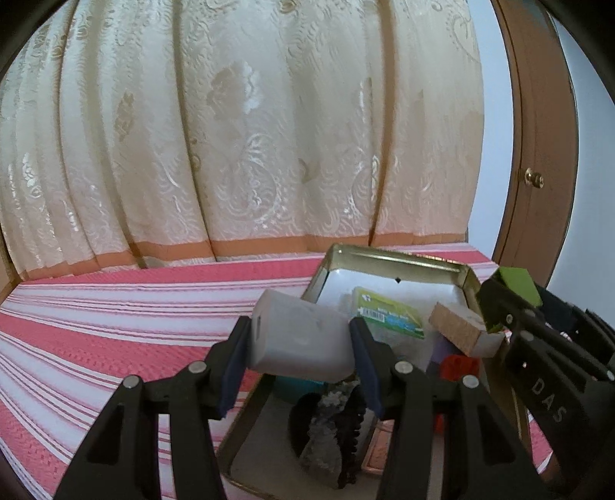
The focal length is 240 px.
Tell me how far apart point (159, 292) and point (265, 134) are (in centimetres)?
26.8

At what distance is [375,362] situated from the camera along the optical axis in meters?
0.08

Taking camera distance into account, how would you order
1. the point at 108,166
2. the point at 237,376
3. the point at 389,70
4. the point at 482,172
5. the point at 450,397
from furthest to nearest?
the point at 482,172 > the point at 108,166 > the point at 389,70 > the point at 237,376 > the point at 450,397

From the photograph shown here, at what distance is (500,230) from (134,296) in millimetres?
913

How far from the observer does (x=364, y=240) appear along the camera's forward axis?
401 mm

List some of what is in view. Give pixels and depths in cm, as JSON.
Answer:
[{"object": "striped cloth", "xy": [114, 316], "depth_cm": 24.2}, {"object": "white block", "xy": [297, 339], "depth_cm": 9.6}]

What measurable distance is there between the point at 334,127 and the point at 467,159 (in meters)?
0.27

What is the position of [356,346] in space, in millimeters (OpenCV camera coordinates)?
(26, 39, 103)

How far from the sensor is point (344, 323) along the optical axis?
0.12 meters

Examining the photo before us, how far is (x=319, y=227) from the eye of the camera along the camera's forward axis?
0.38 m

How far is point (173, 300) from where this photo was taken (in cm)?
28.0

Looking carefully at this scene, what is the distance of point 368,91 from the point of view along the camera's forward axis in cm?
26.0

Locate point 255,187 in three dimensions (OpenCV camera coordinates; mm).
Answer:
(-66, -109, 324)

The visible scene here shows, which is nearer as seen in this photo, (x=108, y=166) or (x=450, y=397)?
(x=450, y=397)

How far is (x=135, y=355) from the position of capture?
19.3cm

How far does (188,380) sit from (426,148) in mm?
420

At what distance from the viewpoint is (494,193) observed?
18.37 inches

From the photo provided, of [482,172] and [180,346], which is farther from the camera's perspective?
[482,172]
